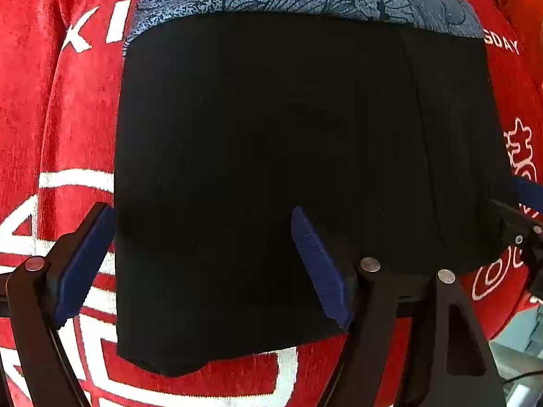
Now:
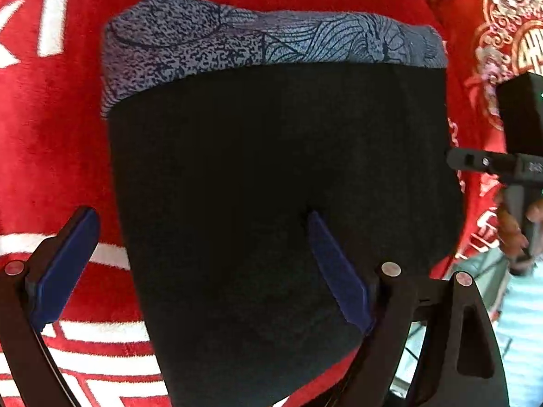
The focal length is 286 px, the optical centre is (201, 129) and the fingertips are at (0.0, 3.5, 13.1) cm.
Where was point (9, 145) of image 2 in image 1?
[76, 105]
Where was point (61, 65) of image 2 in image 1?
[121, 48]
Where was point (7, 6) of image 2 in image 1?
[88, 11]
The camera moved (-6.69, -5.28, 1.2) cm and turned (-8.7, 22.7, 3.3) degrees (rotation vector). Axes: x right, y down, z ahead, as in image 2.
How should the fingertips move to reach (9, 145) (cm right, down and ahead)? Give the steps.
In image 1: (76, 105)
Lens distortion: too large to triangulate
Depth by eye ≈ 15.0 cm
Right of the camera ≈ -12.1 cm
Down from the camera ≈ 1.0 cm
Offset = (right, down, depth) - fingertips = (-12.1, 1.0, 15.0) - (0.0, 3.5, 13.1) = (-12.1, -2.5, 1.9) cm
Between the fingers? no
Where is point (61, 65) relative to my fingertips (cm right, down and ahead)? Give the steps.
In image 1: (121, 48)
Lens distortion: significant, but it mostly cancels in the depth
Without the rotation = (121, 48) rotated by (8.7, -22.7, -3.3) degrees = (-45, -18)
Disparity in x = -45 - 61 = -106 px
Pixels from centre = -45 - 201 = -246 px
Depth = (focal length · move right - pixels from centre · move ahead) / disparity = (286 · (-6.69) - (-246) · 1.2) / (-106) = (-1913.34 - (-295.2)) / (-106) = -1618.14 / (-106) = 15.3 cm
Right of the camera ≈ -8.4 cm
Down from the camera ≈ -3.9 cm
Offset = (right, down, depth) - fingertips = (-8.4, -3.9, 15.3) - (0.0, 3.5, 13.1) = (-8.4, -7.4, 2.2) cm
Between the fingers? no
